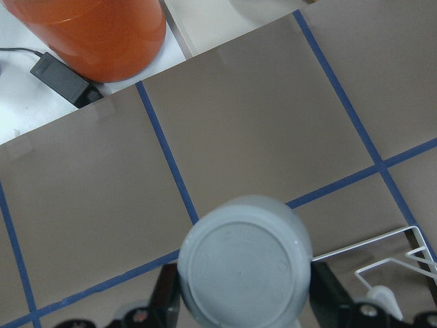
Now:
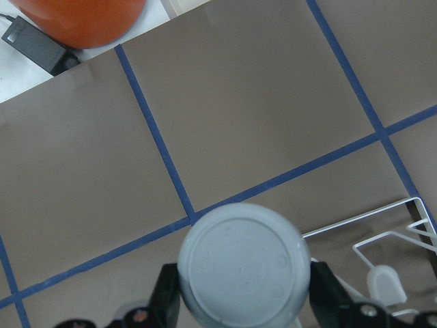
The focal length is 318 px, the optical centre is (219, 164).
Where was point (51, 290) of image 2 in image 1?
[68, 310]
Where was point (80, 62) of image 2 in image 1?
[102, 95]
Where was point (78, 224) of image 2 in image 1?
[96, 246]
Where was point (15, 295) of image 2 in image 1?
[33, 313]
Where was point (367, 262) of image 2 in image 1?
[367, 285]
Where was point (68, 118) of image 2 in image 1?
[90, 147]
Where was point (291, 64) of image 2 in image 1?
[296, 101]
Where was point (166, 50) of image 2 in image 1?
[183, 86]
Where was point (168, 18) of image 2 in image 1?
[184, 59]
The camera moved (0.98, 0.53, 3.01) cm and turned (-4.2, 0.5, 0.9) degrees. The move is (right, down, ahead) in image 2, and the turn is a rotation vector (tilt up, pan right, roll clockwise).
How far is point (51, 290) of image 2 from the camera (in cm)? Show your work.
In image 1: (68, 310)
Lens distortion: small
With the camera's turn undone = (68, 310) rotated by (4.2, -0.5, -0.9) degrees = (71, 285)
Shift in x = 71 - 51 = 20 px
Pixels from centre = 71 - 219 = -148 px
Depth = (focal length * move right - pixels from centre * move ahead) / shift = (318 * 0.98 - (-148) * 3.01) / 20 = (311.64 - (-445.48)) / 20 = 757.12 / 20 = 37.9 cm
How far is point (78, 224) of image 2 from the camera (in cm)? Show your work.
In image 1: (96, 246)
Lens distortion: small
With the camera's turn undone = (96, 246) rotated by (4.2, -0.5, -0.9) degrees = (96, 224)
Shift in x = 96 - 78 = 18 px
Pixels from centre = 96 - 219 = -123 px
Depth = (focal length * move right - pixels from centre * move ahead) / shift = (318 * 0.98 - (-123) * 3.01) / 18 = (311.64 - (-370.23)) / 18 = 681.87 / 18 = 37.9 cm
